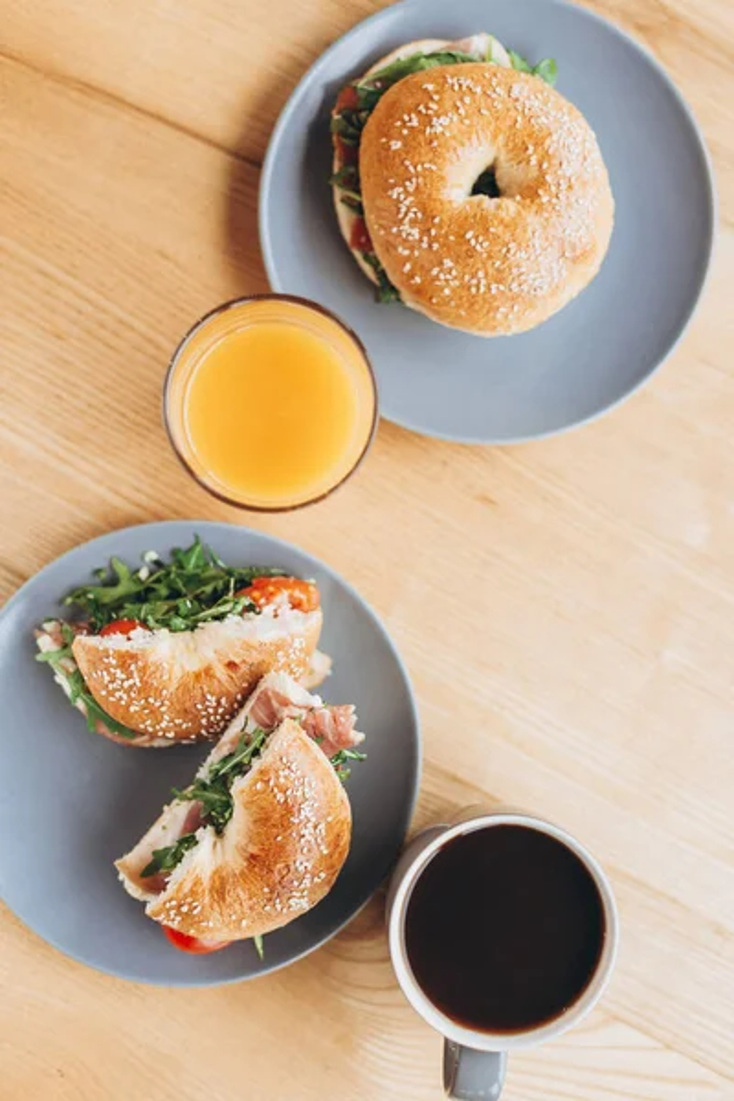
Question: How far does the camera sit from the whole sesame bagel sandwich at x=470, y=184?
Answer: Looking through the camera, the whole sesame bagel sandwich at x=470, y=184 is about 28.8in away.

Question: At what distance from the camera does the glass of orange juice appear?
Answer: From the lens, the glass of orange juice is about 28.5in away.

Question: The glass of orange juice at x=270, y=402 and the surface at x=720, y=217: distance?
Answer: In the real scene, the glass of orange juice at x=270, y=402 and the surface at x=720, y=217 are separated by 8.6in, point to point.

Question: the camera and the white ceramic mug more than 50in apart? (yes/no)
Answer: No

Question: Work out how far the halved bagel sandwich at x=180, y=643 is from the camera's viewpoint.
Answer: The distance between the lens and the halved bagel sandwich at x=180, y=643 is 28.2in.

